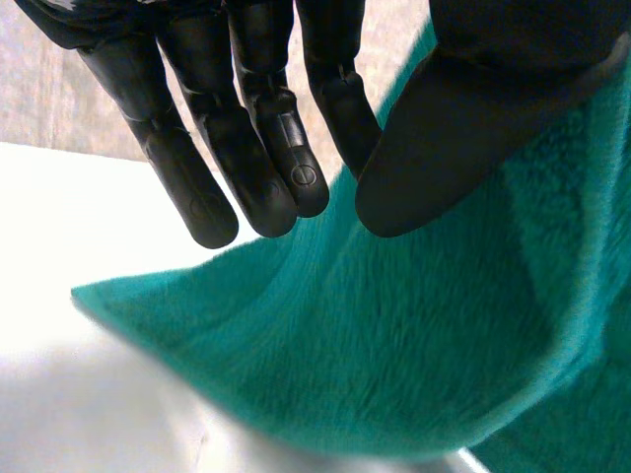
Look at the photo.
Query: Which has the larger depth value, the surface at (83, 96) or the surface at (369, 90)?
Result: the surface at (369, 90)
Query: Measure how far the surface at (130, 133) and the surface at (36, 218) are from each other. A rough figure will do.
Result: 36 cm
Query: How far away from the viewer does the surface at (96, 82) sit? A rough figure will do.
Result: 55 cm
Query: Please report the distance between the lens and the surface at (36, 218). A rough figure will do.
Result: 28 cm
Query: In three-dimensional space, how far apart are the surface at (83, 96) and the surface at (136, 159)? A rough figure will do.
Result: 11 cm
